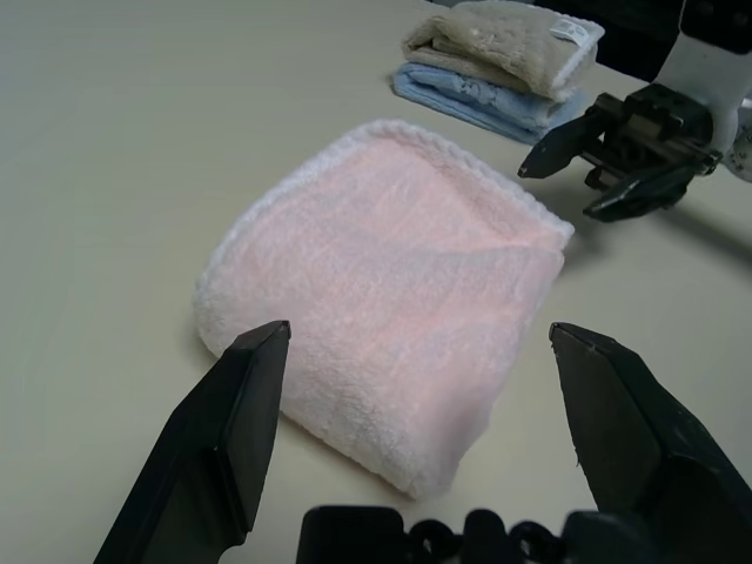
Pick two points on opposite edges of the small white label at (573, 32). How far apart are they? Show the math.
Actual size ≈ 3.2 cm
Edges: (554, 25), (587, 38)
Apparent size = sqrt((587 - 554)^2 + (38 - 25)^2) = 35 px
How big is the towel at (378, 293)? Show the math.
Actual size ≈ 15.3 cm
Edges: (297, 421), (468, 154)
Apparent size = sqrt((468 - 297)^2 + (421 - 154)^2) = 317 px
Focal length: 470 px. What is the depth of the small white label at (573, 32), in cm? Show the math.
Distance from the camera = focal length * actual size / apparent size = 470 * 3.2 / 35 = 43.0 cm
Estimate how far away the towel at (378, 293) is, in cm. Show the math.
Distance from the camera = focal length * actual size / apparent size = 470 * 15.3 / 317 = 22.7 cm
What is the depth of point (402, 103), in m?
0.46
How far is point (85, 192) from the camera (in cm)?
29.6
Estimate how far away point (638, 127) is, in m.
0.28
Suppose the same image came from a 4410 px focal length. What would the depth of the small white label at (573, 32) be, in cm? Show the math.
Distance from the camera = focal length * actual size / apparent size = 4410 * 3.2 / 35 = 403.2 cm
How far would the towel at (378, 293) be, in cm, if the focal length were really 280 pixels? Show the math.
Distance from the camera = focal length * actual size / apparent size = 280 * 15.3 / 317 = 13.5 cm
